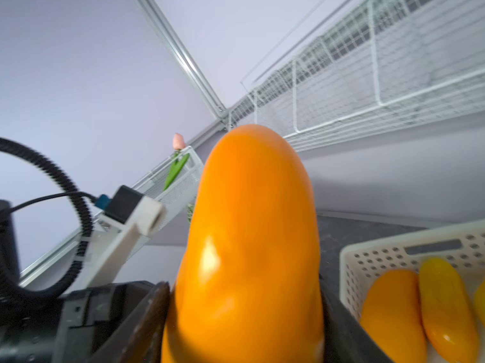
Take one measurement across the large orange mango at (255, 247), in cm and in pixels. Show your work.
Real size ≈ 4.7 cm
Endpoints: (187, 247), (319, 247)
Apparent size = 319 - 187 = 132 px
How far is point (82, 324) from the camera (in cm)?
13.0
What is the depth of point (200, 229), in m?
0.076
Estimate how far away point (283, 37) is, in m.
0.427
